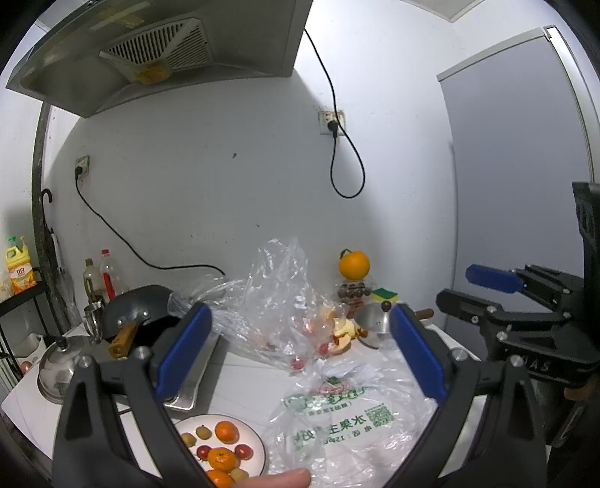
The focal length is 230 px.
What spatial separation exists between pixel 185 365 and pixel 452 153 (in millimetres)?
1122

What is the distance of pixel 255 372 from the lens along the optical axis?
465mm

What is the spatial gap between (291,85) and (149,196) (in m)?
0.626

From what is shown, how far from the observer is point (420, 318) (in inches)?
21.09

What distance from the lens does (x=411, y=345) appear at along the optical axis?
85mm

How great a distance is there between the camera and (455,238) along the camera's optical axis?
0.864 m

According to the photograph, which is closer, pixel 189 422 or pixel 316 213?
pixel 189 422

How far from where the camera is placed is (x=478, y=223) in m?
0.526

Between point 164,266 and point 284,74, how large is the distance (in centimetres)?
79.1

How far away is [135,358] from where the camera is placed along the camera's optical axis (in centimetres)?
6.4

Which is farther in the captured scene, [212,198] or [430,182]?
[430,182]

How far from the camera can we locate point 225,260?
73.4 centimetres

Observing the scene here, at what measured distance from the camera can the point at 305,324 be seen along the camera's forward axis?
1.628 ft

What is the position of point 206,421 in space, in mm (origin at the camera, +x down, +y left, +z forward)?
(311, 159, 285)

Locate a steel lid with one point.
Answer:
(60, 368)

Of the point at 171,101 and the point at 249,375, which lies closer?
the point at 249,375

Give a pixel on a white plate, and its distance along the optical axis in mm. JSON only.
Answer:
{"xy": [251, 431], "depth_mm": 271}

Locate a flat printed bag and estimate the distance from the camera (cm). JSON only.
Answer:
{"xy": [337, 413], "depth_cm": 33.2}

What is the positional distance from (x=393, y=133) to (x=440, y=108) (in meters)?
0.338

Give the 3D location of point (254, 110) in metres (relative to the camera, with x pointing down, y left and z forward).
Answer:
(-0.441, 0.146, 0.670)

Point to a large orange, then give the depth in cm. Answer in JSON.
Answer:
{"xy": [353, 263], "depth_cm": 66.4}

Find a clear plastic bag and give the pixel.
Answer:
[279,300]
